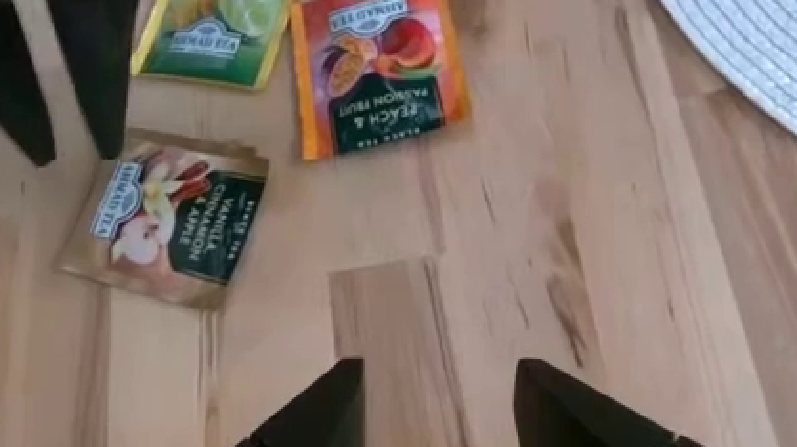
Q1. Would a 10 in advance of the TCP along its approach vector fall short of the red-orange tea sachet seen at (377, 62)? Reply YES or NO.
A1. NO

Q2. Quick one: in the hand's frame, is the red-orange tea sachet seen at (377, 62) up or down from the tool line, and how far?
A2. It's 1.9 in up.

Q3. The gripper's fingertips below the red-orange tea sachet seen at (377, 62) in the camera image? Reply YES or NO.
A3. YES.

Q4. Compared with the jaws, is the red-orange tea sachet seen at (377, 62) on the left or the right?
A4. Going by the photo, left.

